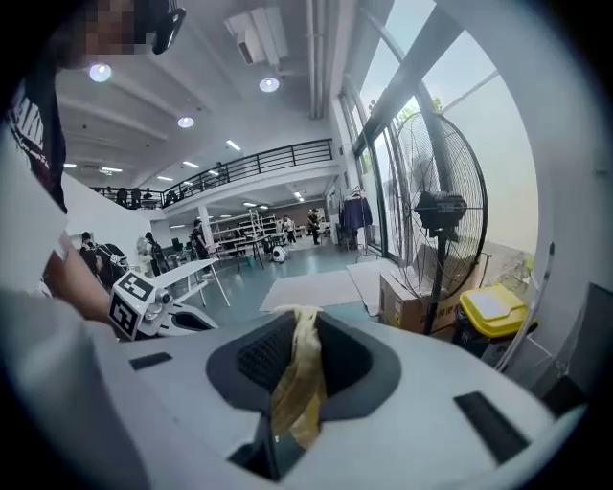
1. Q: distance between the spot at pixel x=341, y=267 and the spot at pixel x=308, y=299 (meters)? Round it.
Around 1.1 m.
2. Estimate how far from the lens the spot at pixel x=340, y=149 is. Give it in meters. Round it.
Estimated at 3.5 m.
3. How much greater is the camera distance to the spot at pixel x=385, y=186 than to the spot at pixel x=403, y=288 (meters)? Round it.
I'd say 1.4 m.
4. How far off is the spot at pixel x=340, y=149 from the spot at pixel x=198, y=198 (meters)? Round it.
Close to 5.1 m.
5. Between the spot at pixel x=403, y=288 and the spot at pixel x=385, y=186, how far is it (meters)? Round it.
My estimate is 2.1 m.
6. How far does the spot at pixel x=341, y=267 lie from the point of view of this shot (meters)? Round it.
It's 2.7 m away.
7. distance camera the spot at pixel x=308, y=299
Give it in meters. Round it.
About 1.8 m.
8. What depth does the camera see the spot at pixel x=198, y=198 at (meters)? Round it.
The spot at pixel x=198, y=198 sits about 4.6 m away.
